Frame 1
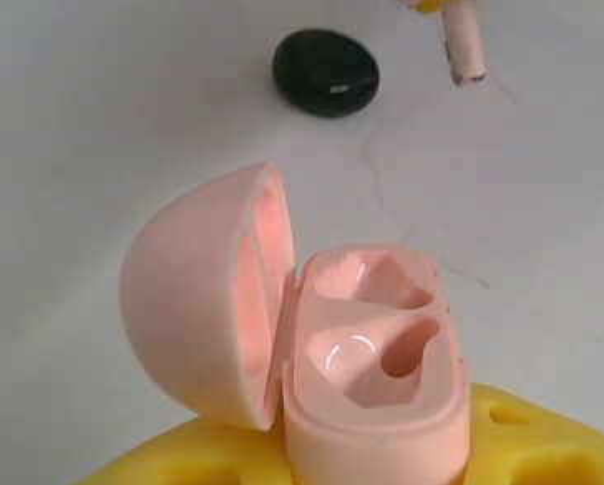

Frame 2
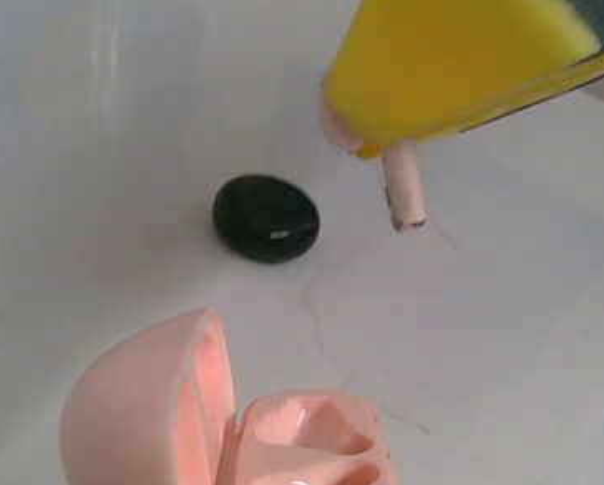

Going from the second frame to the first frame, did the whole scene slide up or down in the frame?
Up.
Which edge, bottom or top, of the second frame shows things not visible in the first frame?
Top.
